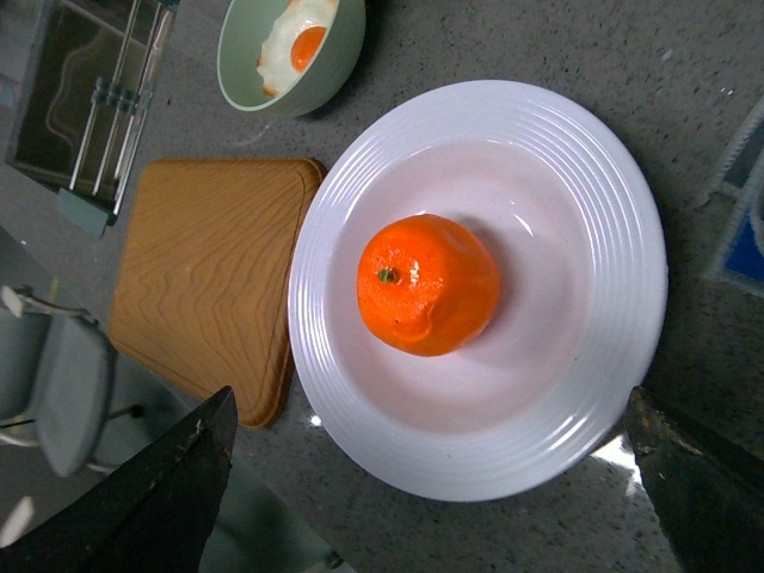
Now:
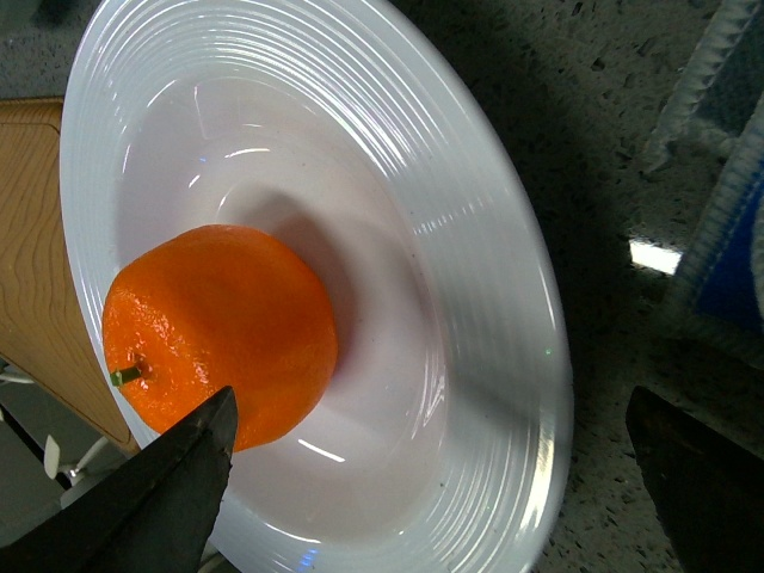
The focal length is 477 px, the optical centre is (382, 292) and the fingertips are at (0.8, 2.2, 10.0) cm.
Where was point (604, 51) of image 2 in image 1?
[678, 155]
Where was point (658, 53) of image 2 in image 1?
[703, 157]
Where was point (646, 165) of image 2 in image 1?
[697, 203]
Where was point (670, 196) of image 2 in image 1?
[709, 220]
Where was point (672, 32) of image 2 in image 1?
[710, 149]
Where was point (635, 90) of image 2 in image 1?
[693, 172]
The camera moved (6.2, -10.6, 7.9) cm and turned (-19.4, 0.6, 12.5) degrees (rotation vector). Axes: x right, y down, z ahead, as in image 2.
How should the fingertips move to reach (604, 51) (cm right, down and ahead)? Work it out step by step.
Match in image 1: (678, 155)
Lens distortion: small
With the camera's turn undone = (678, 155) rotated by (19.4, -0.6, -12.5) degrees = (668, -124)
Shift in y = -124 - 51 = -175 px
Pixels from centre = -124 - 292 = -416 px
Depth = (focal length · move down - pixels from centre · move ahead) / shift = (477 · (-10.6) - (-416) · 7.9) / (-175) = (-5056.2 - (-3286.4)) / (-175) = -1769.8 / (-175) = 10.1 cm
Right of the camera = (x - centre x) · depth / focal length = (604 - 382) · 10.1 / 477 = 4.7 cm
Down from the camera = (y - centre y) · depth / focal length = (51 - 292) · 10.1 / 477 = -5.1 cm
From the fingertips = (right, down, depth) - fingertips = (4.7, -5.1, 10.1) - (0.8, 2.2, 10.0) = (3.9, -7.3, 0.1) cm
Between the fingers? no
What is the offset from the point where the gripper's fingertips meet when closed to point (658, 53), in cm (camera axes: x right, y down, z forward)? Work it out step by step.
Match in image 1: (703, 157)
Lens distortion: small
With the camera's turn undone = (703, 157) rotated by (19.4, -0.6, -12.5) degrees = (698, -128)
Shift in y = -128 - 53 = -181 px
Pixels from centre = -128 - 292 = -420 px
Depth = (focal length · move down - pixels from centre · move ahead) / shift = (477 · (-10.6) - (-420) · 7.9) / (-181) = (-5056.2 - (-3318)) / (-181) = -1738.2 / (-181) = 9.6 cm
Right of the camera = (x - centre x) · depth / focal length = (658 - 382) · 9.6 / 477 = 5.6 cm
Down from the camera = (y - centre y) · depth / focal length = (53 - 292) · 9.6 / 477 = -4.8 cm
From the fingertips = (right, down, depth) - fingertips = (5.6, -4.8, 9.6) - (0.8, 2.2, 10.0) = (4.8, -7.0, -0.4) cm
Between the fingers? no
